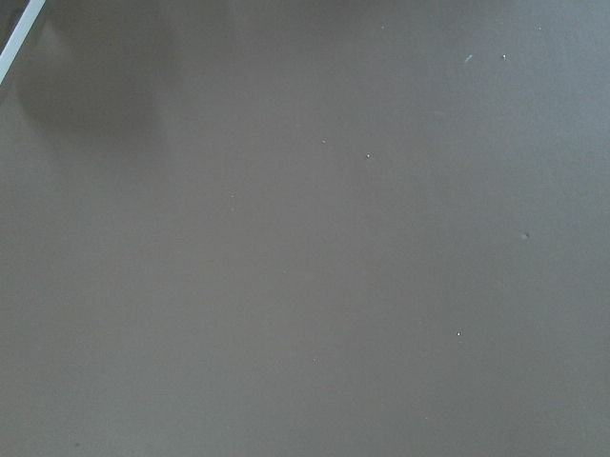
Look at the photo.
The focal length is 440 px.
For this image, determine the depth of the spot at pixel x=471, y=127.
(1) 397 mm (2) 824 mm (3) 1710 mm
(1)
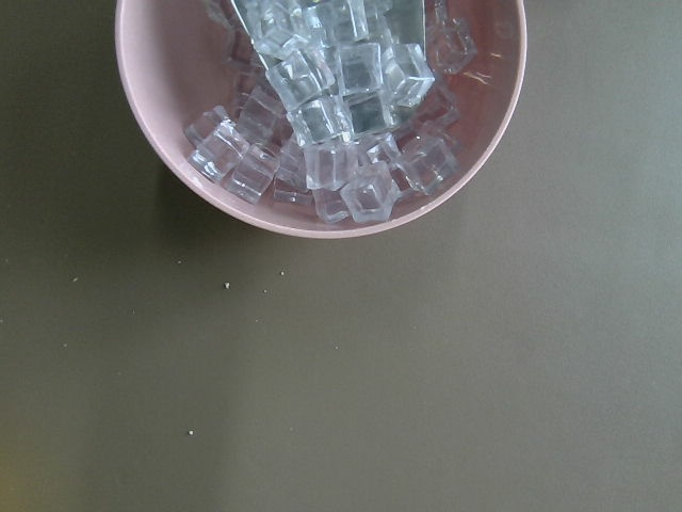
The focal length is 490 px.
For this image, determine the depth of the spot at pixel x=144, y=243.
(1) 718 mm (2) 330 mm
(2)
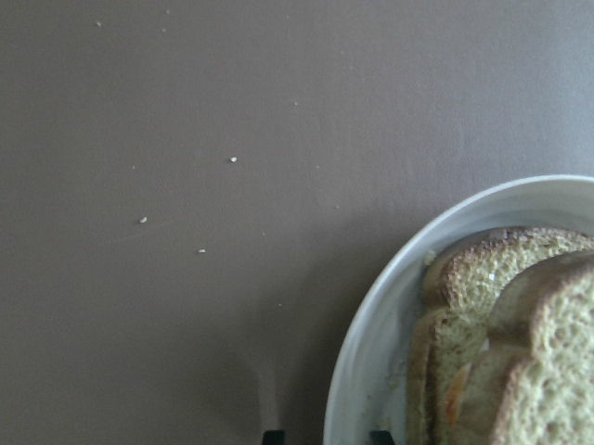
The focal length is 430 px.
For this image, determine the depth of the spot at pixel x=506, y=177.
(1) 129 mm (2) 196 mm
(2)
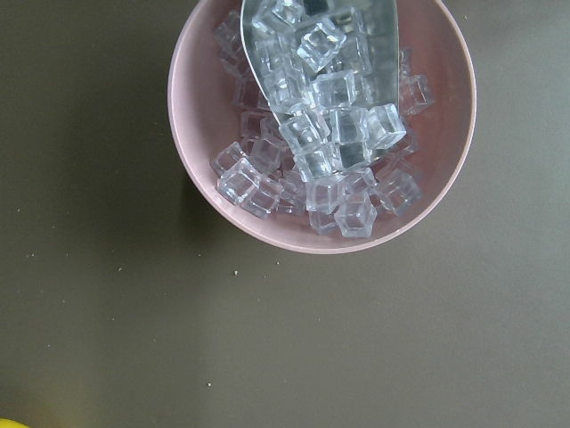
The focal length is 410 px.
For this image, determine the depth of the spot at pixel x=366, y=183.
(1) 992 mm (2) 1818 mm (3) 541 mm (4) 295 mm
(4)
